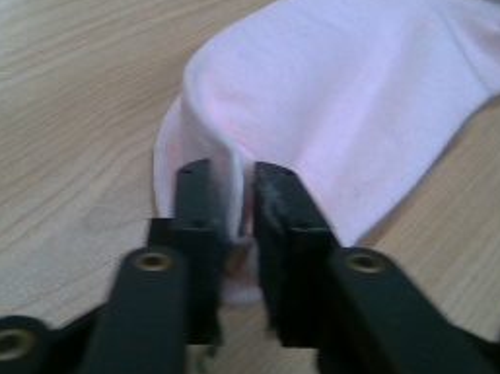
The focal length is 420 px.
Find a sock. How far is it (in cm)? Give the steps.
Pixel: (335, 88)
Edge pixels: (261, 10), (414, 184)
Apparent size = √((414 − 261)² + (184 − 10)²) = 232 px
Actual size ≈ 7.7 cm
Depth = focal length × actual size / apparent size = 420 × 7.7 / 232 = 13.9 cm
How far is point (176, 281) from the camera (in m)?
0.065
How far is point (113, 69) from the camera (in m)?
0.138
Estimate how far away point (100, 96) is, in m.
0.132
